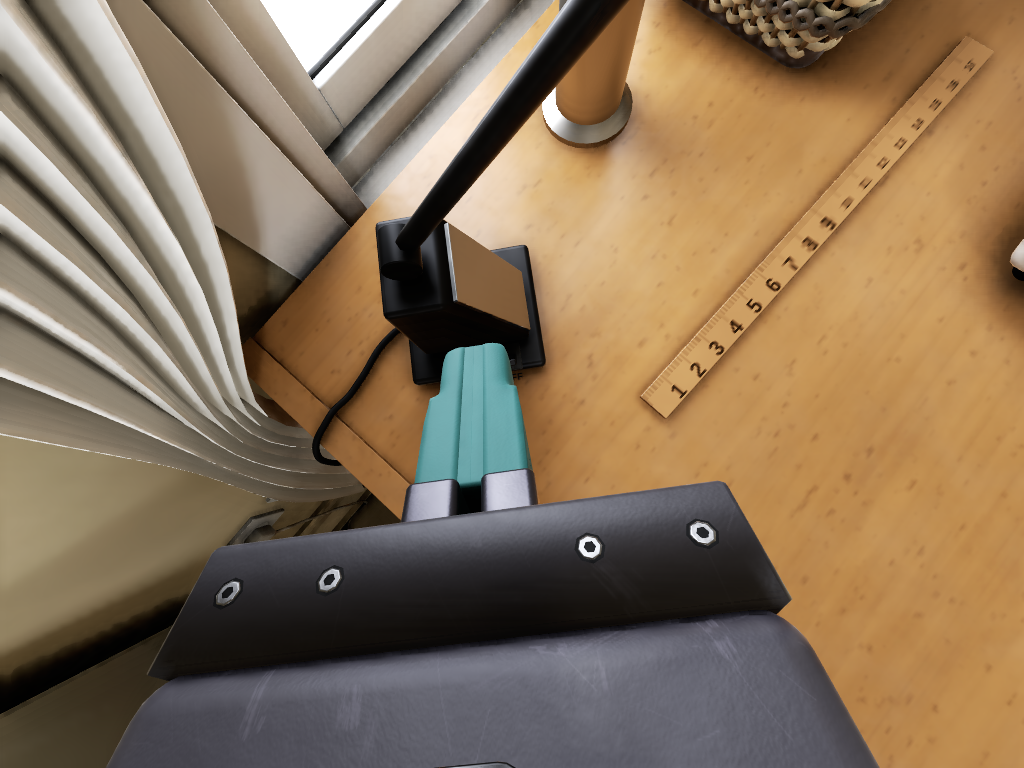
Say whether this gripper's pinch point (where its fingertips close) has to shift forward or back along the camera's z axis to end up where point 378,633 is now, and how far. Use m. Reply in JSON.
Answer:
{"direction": "back", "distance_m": 0.077}

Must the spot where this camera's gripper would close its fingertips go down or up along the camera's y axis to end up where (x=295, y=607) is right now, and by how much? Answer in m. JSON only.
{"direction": "down", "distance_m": 0.034}

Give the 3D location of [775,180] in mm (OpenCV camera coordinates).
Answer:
(241, -186, 338)

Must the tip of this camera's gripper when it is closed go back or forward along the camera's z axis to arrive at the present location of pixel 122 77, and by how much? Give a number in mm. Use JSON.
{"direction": "forward", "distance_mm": 24}

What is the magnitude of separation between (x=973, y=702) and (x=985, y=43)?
56.1cm

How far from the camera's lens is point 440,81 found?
1.428 feet

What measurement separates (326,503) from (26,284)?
0.826 meters

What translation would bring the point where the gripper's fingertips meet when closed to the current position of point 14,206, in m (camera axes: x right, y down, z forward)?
(-0.193, -0.074, 0.019)

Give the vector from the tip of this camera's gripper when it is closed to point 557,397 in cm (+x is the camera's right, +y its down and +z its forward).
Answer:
(5.0, 1.1, 19.5)

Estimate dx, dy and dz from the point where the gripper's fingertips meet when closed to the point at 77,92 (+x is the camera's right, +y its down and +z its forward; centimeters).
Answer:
(-15.9, -11.4, 1.2)

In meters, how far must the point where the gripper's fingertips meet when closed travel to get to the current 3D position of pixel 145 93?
0.194

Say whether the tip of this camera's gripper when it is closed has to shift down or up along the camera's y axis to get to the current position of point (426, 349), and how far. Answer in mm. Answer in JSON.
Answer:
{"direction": "up", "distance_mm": 30}

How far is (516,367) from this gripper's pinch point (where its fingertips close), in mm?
188

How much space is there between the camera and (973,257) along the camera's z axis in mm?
315

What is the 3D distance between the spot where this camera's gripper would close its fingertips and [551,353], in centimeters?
20.8

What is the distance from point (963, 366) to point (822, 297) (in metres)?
0.120

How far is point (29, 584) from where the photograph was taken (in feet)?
1.233

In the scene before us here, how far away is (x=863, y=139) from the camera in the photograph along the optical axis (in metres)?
0.337

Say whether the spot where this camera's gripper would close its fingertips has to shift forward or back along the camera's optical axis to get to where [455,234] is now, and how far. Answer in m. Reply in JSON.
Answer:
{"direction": "forward", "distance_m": 0.112}

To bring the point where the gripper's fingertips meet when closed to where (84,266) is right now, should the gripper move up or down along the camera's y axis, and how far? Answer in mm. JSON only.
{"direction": "up", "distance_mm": 59}
